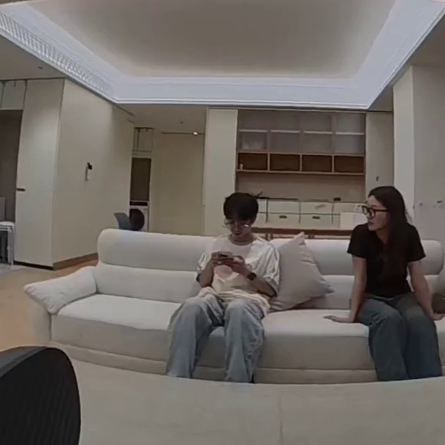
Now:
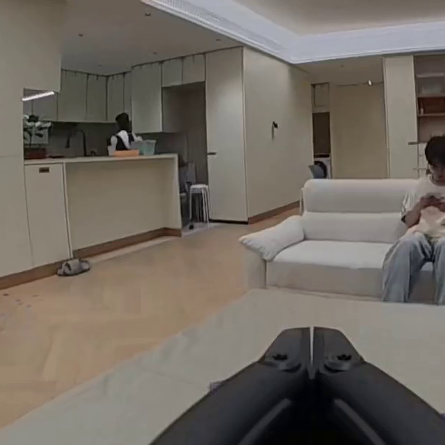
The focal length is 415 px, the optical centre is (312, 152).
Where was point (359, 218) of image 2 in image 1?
[154, 274]
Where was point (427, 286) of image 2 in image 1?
[215, 352]
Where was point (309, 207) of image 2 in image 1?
[104, 258]
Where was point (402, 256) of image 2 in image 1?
[187, 320]
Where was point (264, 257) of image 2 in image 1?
[48, 309]
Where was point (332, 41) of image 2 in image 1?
[158, 85]
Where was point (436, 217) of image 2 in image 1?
[228, 278]
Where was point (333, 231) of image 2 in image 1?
[126, 286]
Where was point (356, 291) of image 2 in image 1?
[142, 354]
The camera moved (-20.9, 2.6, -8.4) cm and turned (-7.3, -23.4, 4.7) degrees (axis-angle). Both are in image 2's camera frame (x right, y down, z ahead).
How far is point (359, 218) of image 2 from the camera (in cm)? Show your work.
In image 1: (154, 274)
Lens distortion: too large to triangulate
Depth ~ 283.6 cm
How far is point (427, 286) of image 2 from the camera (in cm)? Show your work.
In image 1: (215, 352)
Lens distortion: too large to triangulate
Depth ~ 201.6 cm
